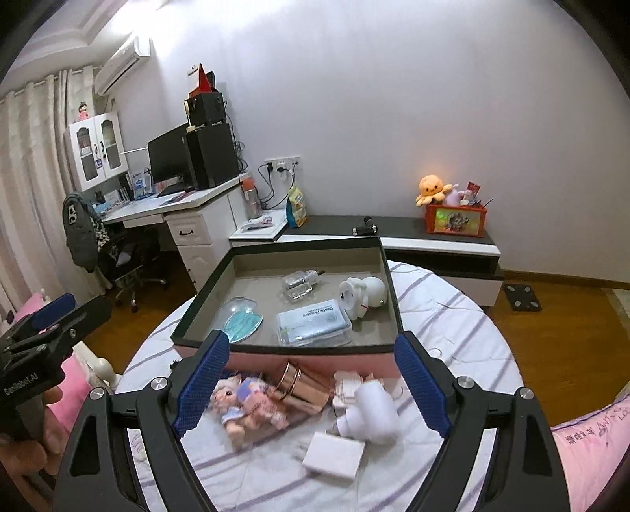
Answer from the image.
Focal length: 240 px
- further back: the flat white box at (334, 453) or the white figurine at (364, 294): the white figurine
- distance camera to the copper-coloured cup at (299, 384): 215 millimeters
- depth to the white bottle at (372, 413): 177 millimeters
- depth reading for the spot at pixel (403, 169): 1213 millimeters
- Distance (the copper-coloured cup at (299, 384), the white figurine at (364, 294)): 146 millimeters
- estimated depth of the small doll at (246, 405): 202 millimeters
